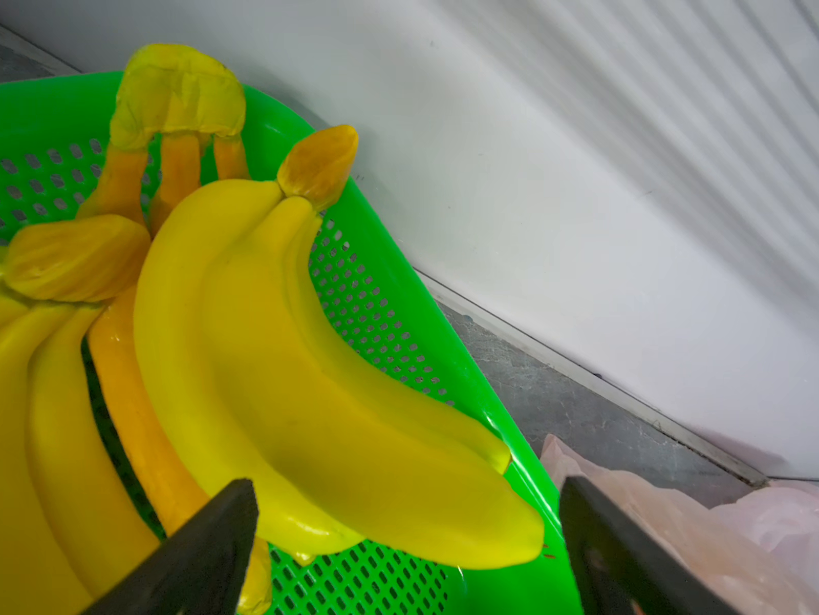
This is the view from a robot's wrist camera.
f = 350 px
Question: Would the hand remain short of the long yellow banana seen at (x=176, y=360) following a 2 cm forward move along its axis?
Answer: yep

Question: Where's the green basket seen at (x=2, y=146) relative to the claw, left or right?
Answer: left

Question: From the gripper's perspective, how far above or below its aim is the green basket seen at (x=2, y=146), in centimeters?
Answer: up by 7.9

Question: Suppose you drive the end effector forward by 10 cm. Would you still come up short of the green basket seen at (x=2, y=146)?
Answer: nope

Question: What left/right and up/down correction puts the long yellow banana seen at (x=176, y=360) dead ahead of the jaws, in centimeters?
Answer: left by 7.7 and up by 1.8

